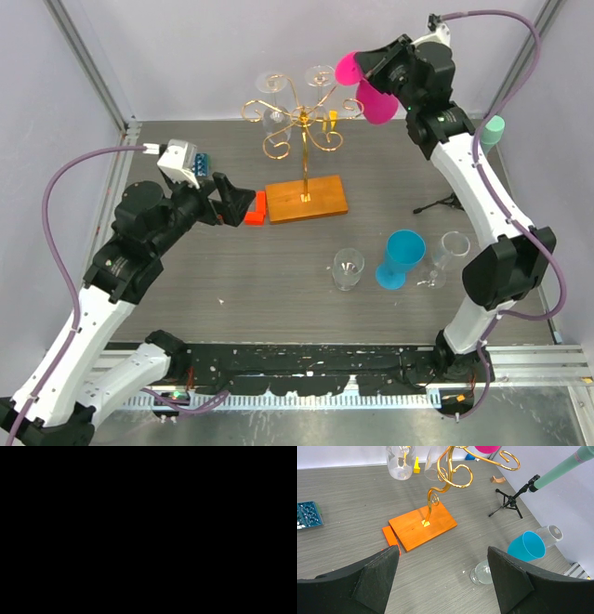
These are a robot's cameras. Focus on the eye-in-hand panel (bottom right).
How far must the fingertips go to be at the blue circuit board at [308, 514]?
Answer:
Distance is 44.0 centimeters.
